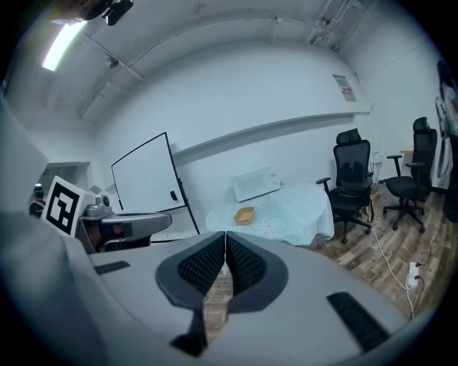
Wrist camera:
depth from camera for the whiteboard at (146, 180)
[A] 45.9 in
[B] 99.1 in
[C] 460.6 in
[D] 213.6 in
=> [A]
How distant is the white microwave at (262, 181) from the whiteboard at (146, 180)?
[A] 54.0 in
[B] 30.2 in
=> [A]
